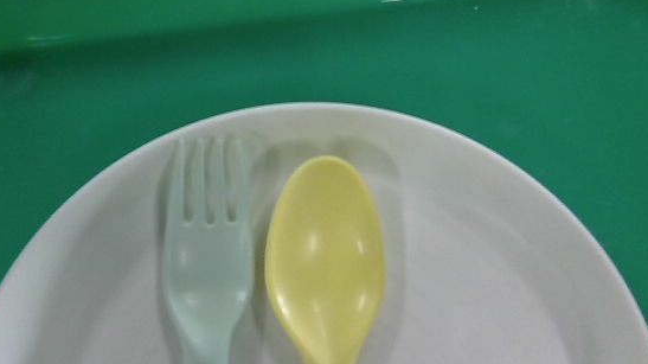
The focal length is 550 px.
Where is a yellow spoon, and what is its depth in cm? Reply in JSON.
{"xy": [325, 261], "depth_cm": 15.0}
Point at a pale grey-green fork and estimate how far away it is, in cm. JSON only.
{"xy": [206, 274], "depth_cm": 15.2}
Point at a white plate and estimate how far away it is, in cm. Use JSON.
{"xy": [482, 332], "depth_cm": 15.5}
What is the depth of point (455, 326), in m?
0.156
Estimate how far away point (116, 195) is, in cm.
15.2
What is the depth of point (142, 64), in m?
0.167
